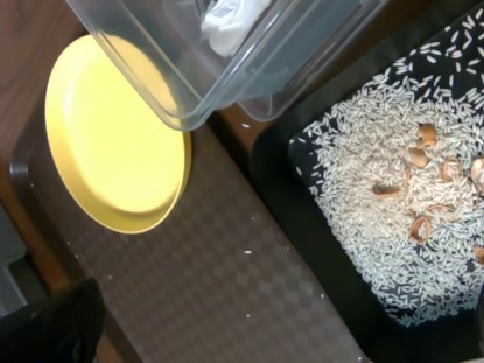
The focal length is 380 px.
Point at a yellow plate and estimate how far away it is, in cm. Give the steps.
Location: (120, 155)
Edges: (49, 84), (171, 207)
Size in the image = √((171 - 49)² + (207 - 84)²) = 173 px
Real size ≈ 17.4 cm
Distance = focal length · real size / size in the image = 380 · 17.4 / 173 = 38.2 cm
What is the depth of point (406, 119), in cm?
24.4
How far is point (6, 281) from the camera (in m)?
0.473
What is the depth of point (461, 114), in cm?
22.9
